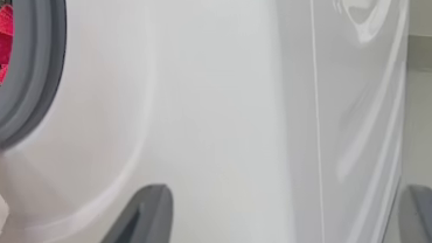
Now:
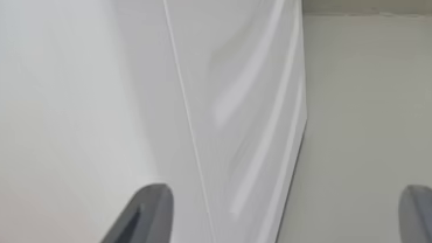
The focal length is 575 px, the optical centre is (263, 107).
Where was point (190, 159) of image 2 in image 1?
[316, 209]
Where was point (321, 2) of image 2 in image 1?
[419, 59]
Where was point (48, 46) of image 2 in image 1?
[218, 109]
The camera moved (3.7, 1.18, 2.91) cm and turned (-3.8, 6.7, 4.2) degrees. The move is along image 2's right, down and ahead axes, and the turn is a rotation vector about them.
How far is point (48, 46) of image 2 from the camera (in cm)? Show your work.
In image 1: (218, 109)
Lens distortion: small
With the camera's turn undone = (218, 109) rotated by (3.8, -6.7, -4.2) degrees = (148, 76)
Disparity in x = 148 - 48 = 100 px
Pixels from centre = 148 - 263 = -115 px
Depth = (focal length * move right - pixels from centre * move ahead) / disparity = (575 * 3.7 - (-115) * 2.91) / 100 = (2127.5 - (-334.65)) / 100 = 2462.15 / 100 = 24.6 cm
